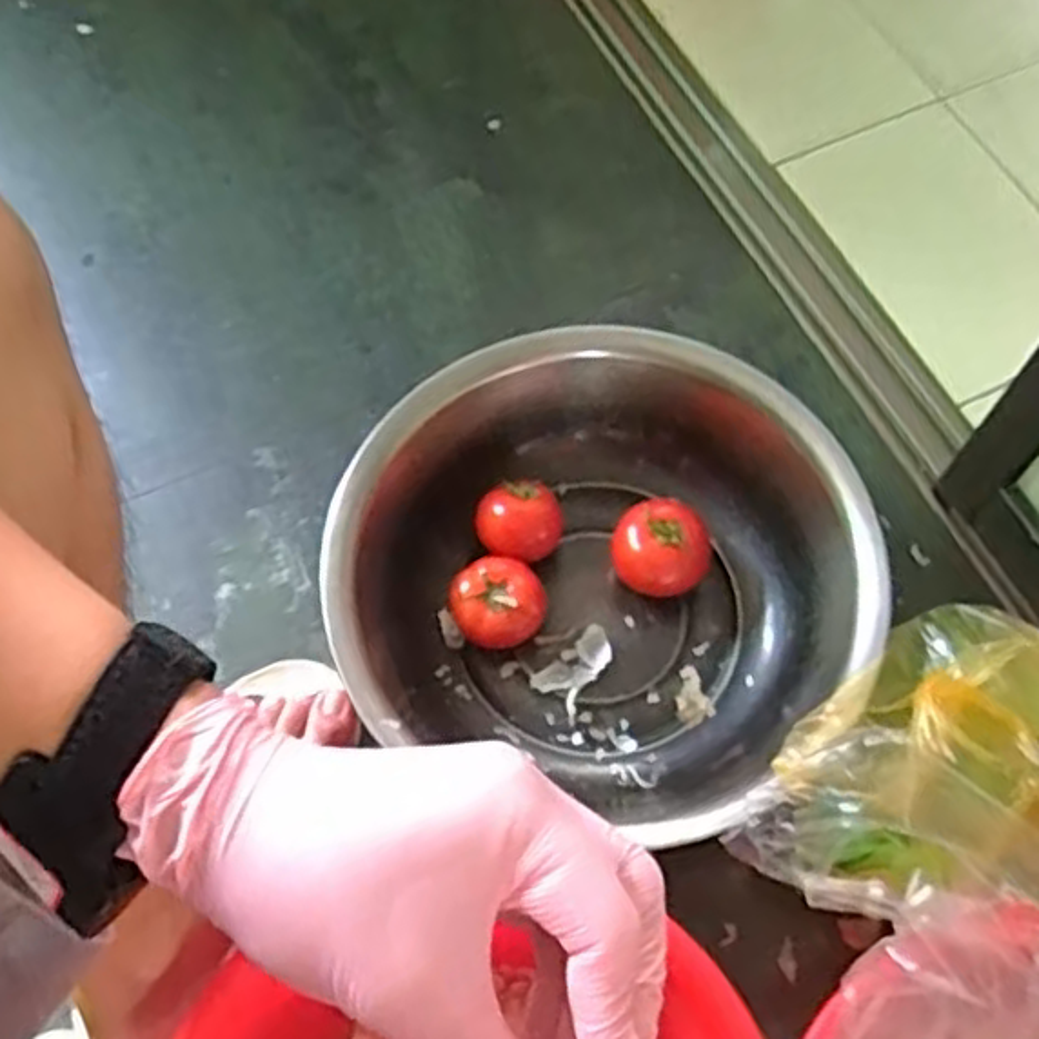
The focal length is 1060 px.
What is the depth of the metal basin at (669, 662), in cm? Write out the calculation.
Endpoints: (318, 586), (891, 586)
Real size ≈ 41.2 cm
Apparent size = 891 − 318 = 573 px
Distance from the camera = focal length × real size ÷ apparent size = 1060 × 41.2 ÷ 573 = 76.2 cm
